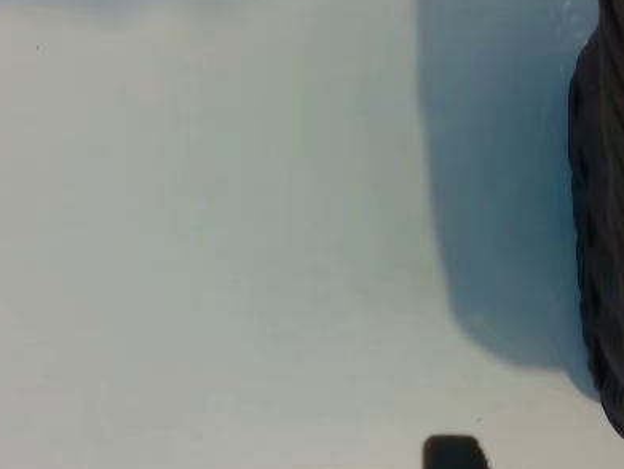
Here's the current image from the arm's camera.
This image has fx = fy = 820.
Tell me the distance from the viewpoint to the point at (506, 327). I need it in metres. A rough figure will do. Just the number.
0.34
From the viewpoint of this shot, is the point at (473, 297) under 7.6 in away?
no
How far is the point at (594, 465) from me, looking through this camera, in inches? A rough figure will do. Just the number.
14
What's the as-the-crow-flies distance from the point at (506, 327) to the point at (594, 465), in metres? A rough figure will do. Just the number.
0.07
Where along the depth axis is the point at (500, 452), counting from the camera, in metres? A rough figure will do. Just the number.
0.35
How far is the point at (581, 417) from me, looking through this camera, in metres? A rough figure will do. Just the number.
0.35
